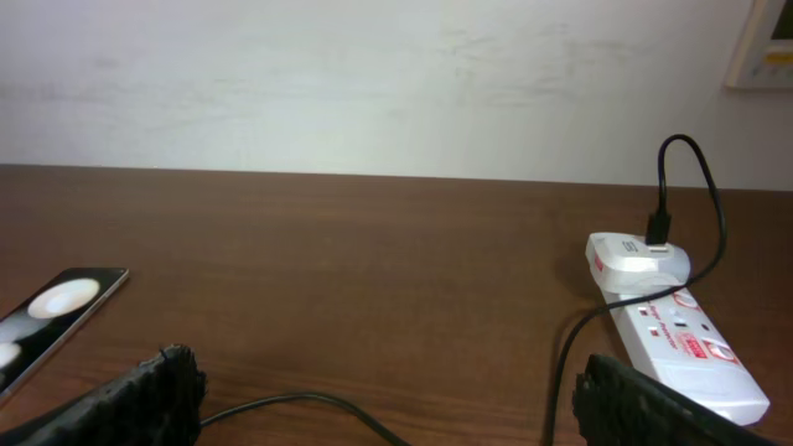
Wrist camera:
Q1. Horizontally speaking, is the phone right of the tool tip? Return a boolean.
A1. False

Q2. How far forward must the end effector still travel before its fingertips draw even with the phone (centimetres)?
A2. About 21.2 centimetres.

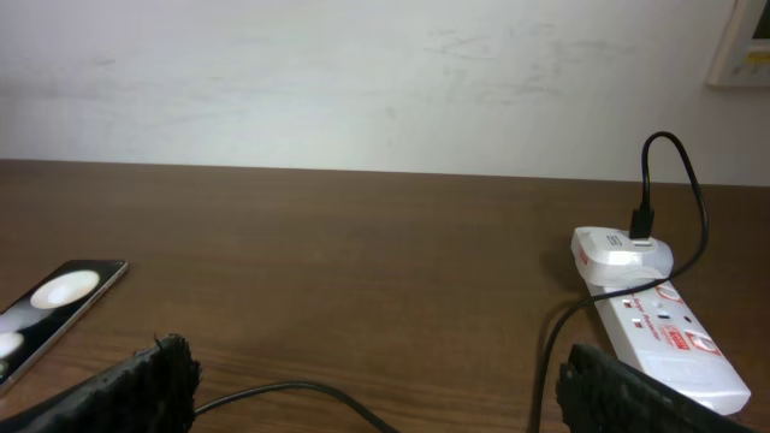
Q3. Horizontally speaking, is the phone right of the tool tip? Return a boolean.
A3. False

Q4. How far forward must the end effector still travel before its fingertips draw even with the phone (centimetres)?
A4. About 20.4 centimetres.

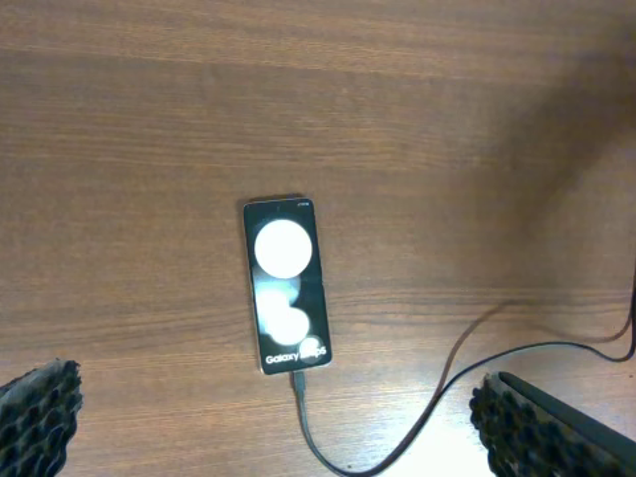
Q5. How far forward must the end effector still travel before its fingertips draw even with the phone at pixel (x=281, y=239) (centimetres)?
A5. About 30.7 centimetres.

